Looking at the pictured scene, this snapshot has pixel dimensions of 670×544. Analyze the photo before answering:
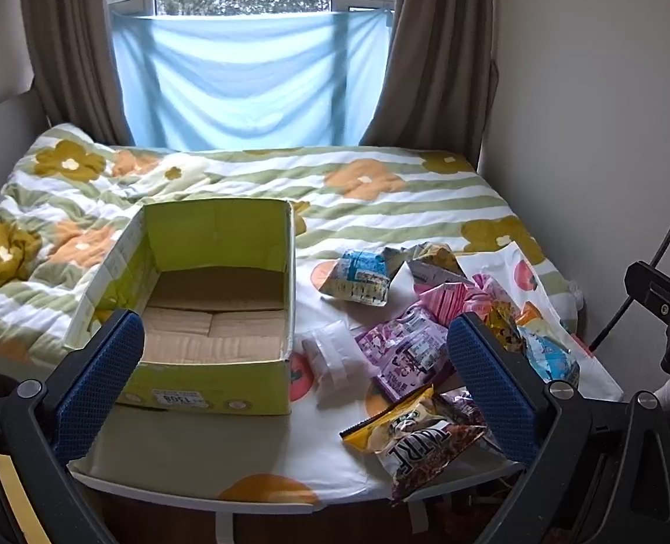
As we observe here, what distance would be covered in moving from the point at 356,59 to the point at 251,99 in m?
0.613

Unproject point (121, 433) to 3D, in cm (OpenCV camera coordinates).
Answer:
(-29.1, 24.6, 41.1)

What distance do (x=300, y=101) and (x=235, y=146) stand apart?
44.8 cm

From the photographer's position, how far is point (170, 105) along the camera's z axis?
1.689 m

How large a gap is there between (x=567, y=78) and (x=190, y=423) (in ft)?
5.006

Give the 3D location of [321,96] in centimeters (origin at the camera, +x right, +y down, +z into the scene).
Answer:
(-5.7, -94.2, 176.9)

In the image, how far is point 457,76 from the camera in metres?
1.627

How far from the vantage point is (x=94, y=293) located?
44.7 centimetres

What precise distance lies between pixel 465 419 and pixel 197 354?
406 mm

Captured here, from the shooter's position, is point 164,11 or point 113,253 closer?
point 113,253

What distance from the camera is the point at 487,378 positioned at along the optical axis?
4.22 inches

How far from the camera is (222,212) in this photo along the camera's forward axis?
66.0cm

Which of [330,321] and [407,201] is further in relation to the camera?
[407,201]

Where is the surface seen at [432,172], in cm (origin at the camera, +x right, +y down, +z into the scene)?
(46.7, -45.1, 159.7)

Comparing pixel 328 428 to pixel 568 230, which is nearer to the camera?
pixel 328 428

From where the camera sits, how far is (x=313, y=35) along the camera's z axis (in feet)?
5.180

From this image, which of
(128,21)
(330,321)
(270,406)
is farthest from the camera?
(128,21)

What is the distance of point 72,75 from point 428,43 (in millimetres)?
1915

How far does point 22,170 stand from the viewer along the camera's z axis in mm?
1087

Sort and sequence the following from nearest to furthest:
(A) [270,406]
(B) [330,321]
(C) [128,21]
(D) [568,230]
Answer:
(A) [270,406], (B) [330,321], (D) [568,230], (C) [128,21]

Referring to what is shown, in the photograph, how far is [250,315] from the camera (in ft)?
2.030

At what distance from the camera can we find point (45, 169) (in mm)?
1159

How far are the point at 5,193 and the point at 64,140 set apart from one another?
47.8cm
